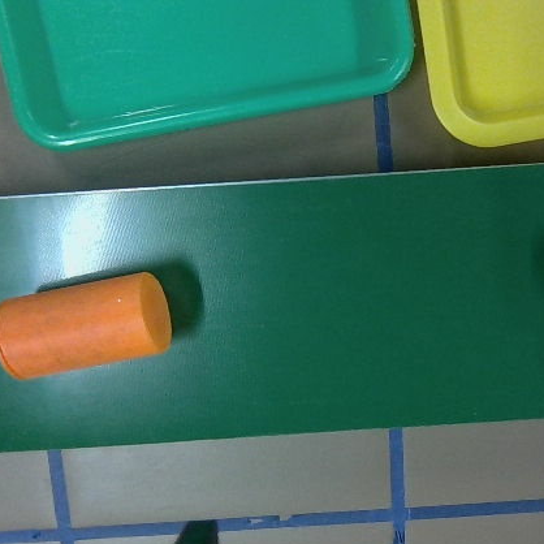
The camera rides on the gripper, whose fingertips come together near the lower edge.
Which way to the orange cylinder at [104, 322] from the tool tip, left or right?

left

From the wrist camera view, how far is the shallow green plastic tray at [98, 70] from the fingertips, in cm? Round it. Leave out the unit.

36

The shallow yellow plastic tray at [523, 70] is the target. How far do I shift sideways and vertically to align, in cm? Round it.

right by 10, up by 19

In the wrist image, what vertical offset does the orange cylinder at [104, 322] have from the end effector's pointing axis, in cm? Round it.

up by 3

